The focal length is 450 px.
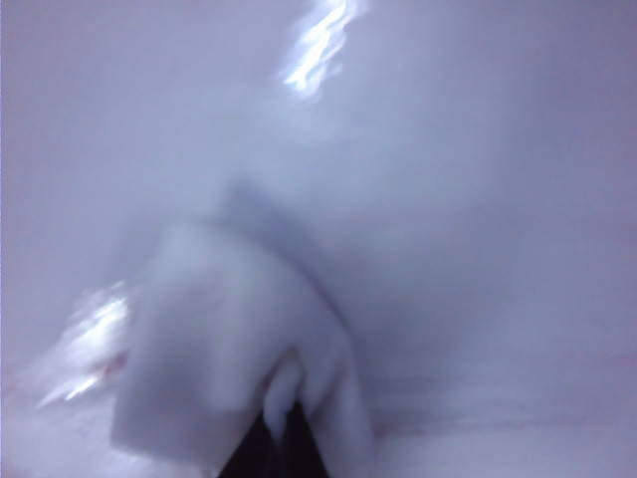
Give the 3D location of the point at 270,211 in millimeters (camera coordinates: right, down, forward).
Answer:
(-12, -6, 102)

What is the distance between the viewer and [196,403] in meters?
0.101

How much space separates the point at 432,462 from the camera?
11.5 centimetres

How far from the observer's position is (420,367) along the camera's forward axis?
11.0cm

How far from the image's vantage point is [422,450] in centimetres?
11.4

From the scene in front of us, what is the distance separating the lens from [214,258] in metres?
0.099

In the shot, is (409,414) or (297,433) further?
(409,414)

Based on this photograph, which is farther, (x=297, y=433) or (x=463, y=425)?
(x=463, y=425)

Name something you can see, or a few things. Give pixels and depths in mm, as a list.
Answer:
- wipe [239, 340]: 101 mm

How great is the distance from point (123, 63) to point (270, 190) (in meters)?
0.041

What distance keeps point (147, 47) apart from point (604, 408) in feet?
0.449

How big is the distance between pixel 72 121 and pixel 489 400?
4.59 inches

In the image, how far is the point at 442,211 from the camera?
0.339 ft

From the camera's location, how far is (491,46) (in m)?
0.097

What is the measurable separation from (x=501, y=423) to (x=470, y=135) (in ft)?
0.233

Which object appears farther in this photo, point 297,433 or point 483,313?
point 483,313

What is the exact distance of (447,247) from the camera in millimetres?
105

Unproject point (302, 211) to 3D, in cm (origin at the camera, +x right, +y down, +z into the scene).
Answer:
(-0.5, -0.6, 10.3)
